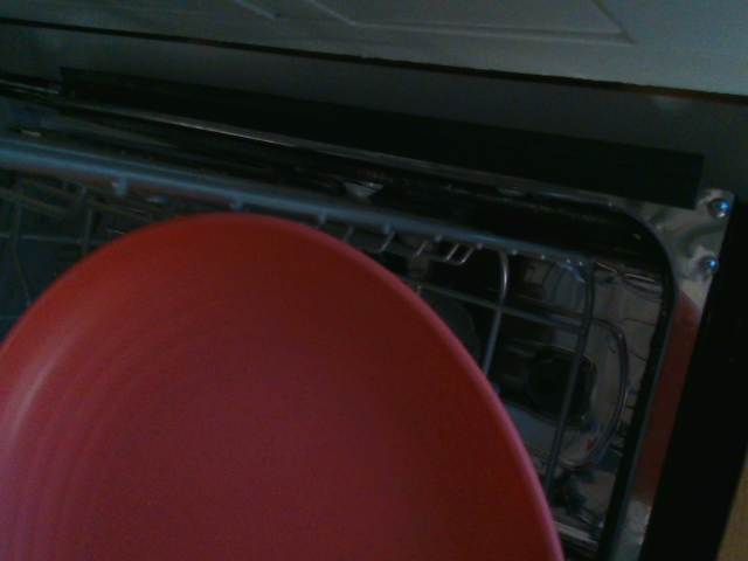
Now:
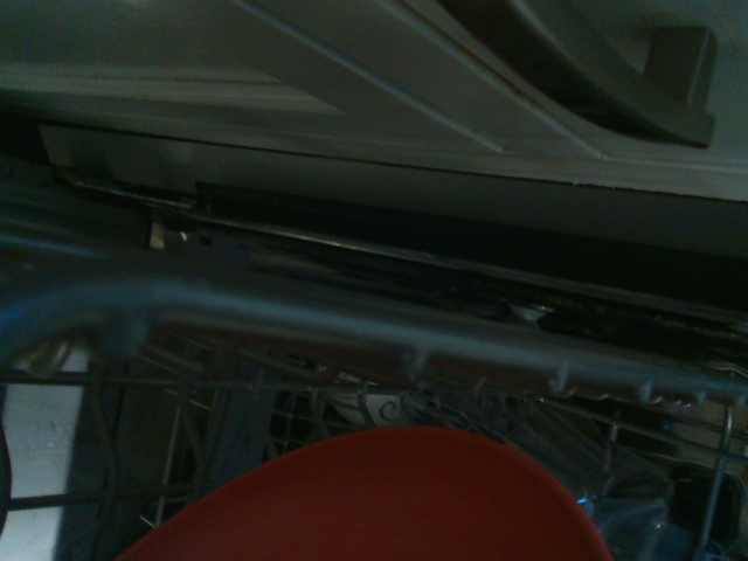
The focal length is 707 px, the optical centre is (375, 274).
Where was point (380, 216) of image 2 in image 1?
[223, 97]
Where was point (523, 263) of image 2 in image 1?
[339, 138]
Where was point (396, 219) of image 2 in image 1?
[236, 99]
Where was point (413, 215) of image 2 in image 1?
[250, 95]
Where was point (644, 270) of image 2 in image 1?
[431, 140]
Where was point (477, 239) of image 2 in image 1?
[302, 116]
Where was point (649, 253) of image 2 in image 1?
[434, 124]
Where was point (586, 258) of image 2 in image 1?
[388, 131]
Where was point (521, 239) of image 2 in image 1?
[337, 115]
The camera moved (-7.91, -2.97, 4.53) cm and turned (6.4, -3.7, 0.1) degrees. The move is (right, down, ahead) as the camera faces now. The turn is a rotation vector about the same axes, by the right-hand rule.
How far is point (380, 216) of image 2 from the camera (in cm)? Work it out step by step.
Same point in image 1: (223, 97)
Lens distortion: small
With the camera's turn undone = (223, 97) rotated by (-6.4, 3.7, -0.1) degrees = (273, 181)
Disparity in x = 273 − 380 = -107 px
Pixels from centre = 273 − 375 = -102 px
Depth = (focal length × move right − pixels from centre × move ahead) ÷ disparity = (707 × (-7.91) − (-102) × 4.53) ÷ (-107) = (-5592.37 − (-462.06)) ÷ (-107) = -5130.31 ÷ (-107) = 47.9 cm
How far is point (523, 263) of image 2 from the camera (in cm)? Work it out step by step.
Same point in image 1: (339, 138)
Lens distortion: small
With the camera's turn undone = (339, 138) rotated by (-6.4, 3.7, -0.1) degrees = (385, 219)
Disparity in x = 385 − 523 = -138 px
Pixels from centre = 385 − 375 = 10 px
Depth = (focal length × move right − pixels from centre × move ahead) ÷ disparity = (707 × (-7.91) − 10 × 4.53) ÷ (-138) = (-5592.37 − 45.3) ÷ (-138) = -5637.67 ÷ (-138) = 40.9 cm
